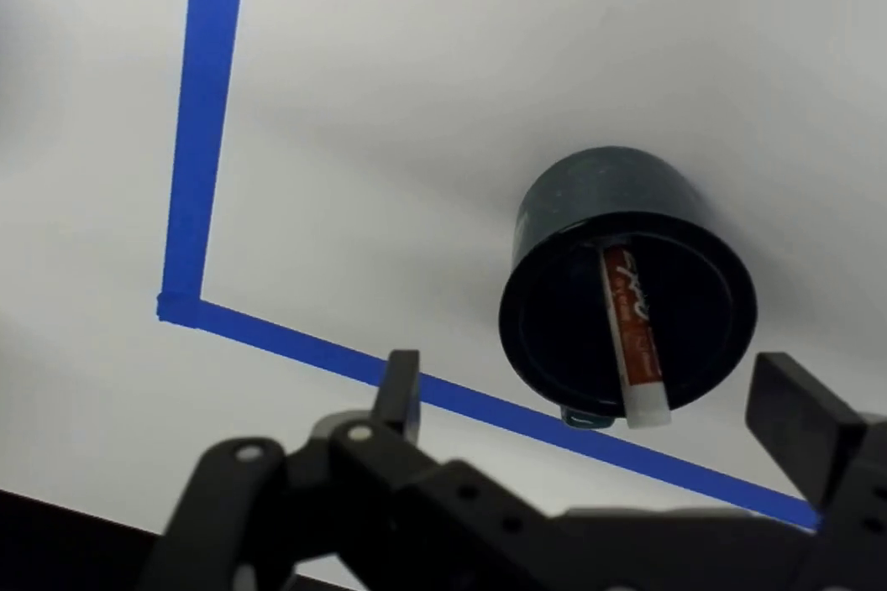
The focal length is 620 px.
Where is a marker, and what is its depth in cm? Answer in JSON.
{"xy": [633, 336], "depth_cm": 26.6}
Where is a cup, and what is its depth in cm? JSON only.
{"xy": [613, 185], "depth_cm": 25.8}
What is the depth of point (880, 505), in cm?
8.8
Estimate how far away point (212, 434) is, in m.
0.453
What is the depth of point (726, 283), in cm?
23.9
